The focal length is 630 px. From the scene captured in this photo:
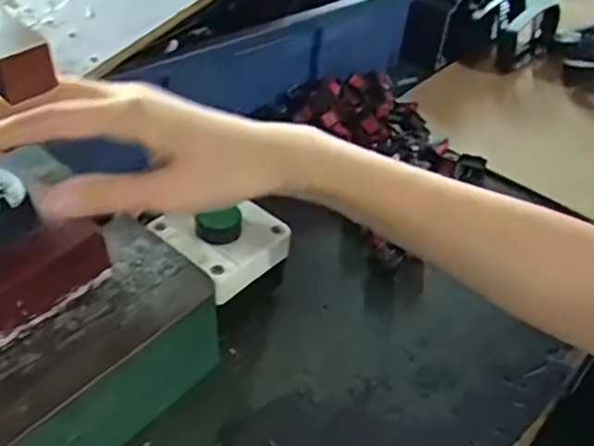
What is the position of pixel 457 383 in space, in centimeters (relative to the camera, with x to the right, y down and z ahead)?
(9.8, 9.8, 38.6)

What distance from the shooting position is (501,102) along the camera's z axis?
63.8cm

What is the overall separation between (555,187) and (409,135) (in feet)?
0.60

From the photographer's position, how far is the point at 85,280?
326mm

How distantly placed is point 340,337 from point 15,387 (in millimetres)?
192

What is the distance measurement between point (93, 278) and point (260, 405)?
0.12 meters

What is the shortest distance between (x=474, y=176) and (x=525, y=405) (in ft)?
0.67

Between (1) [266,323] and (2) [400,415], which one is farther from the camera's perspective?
(1) [266,323]

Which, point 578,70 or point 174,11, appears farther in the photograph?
point 578,70

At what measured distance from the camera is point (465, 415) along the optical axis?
0.36 meters

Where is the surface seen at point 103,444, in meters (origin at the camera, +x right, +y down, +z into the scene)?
(-0.098, 0.112, 0.319)

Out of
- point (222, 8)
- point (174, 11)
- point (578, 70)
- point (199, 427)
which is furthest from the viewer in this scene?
point (578, 70)

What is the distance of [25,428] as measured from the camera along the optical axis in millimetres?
281

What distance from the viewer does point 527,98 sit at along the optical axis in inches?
24.03

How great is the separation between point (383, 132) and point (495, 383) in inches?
9.36

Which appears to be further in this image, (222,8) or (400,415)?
(222,8)

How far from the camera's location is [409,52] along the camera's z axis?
625 mm

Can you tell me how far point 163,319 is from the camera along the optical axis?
0.33 m

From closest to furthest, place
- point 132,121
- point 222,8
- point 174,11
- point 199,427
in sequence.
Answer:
point 132,121, point 199,427, point 174,11, point 222,8

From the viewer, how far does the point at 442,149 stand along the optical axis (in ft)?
1.75

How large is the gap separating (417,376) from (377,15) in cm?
32.4

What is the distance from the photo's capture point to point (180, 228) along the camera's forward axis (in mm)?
386

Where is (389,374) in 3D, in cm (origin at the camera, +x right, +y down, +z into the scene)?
(5.6, 9.3, 38.7)
